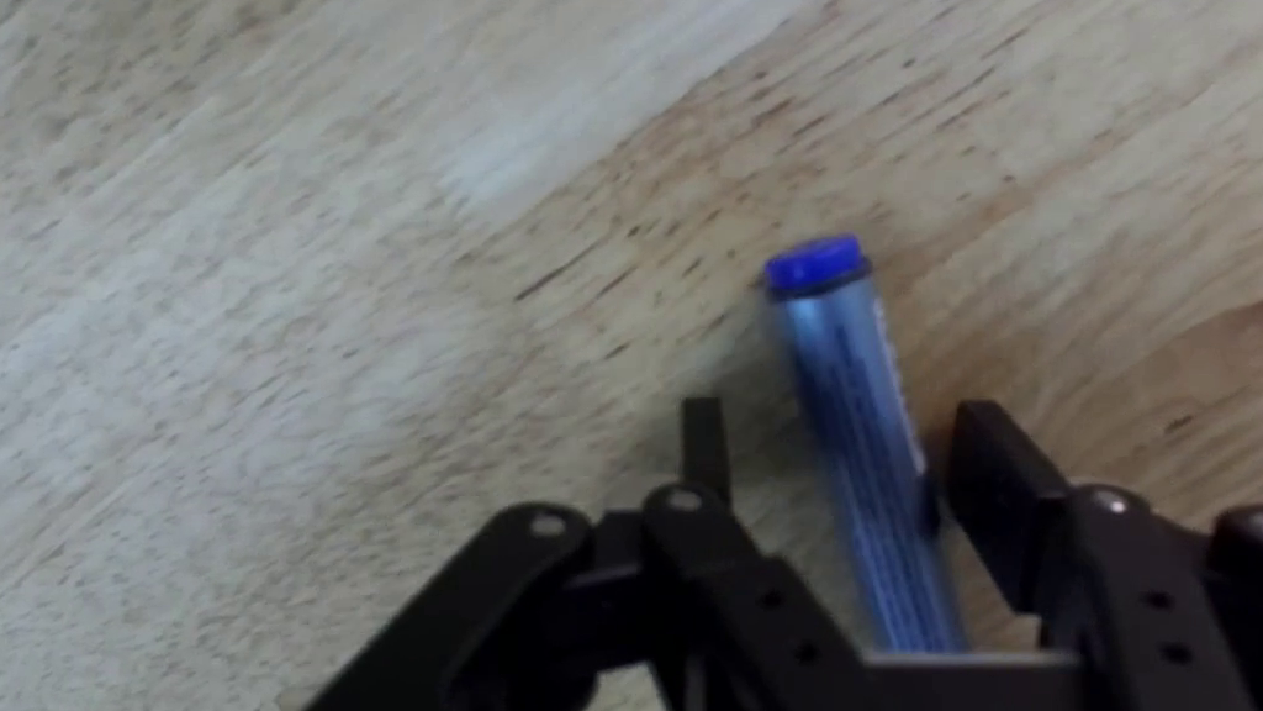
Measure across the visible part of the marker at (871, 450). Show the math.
Real size ≈ 1.7 cm
Edge pixels: (822, 464), (915, 438)
Size in pixels = √((915 - 822)² + (464 - 438)²) = 97 px
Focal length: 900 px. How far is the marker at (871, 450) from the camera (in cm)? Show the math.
Depth = focal length × real size / size in pixels = 900 × 1.7 / 97 = 15.8 cm
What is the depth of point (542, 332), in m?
0.173
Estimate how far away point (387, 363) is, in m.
0.176
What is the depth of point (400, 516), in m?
0.182
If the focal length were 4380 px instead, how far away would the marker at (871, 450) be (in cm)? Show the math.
Depth = focal length × real size / size in pixels = 4380 × 1.7 / 97 = 76.8 cm
